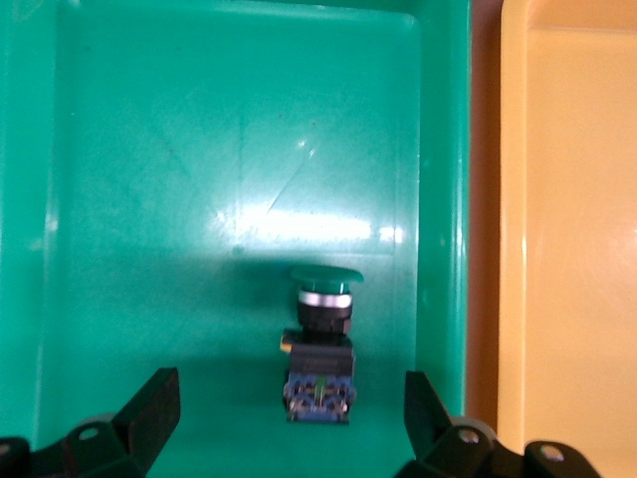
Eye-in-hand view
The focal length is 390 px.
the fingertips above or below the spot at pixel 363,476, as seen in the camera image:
above
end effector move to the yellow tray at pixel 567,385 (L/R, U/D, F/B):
right by 16 centimetres, then down by 4 centimetres, then forward by 6 centimetres
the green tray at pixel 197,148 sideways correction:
left by 6 centimetres
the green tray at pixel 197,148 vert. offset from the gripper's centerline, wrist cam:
up by 11 centimetres
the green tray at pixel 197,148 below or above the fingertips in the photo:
above
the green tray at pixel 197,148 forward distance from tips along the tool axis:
7 centimetres
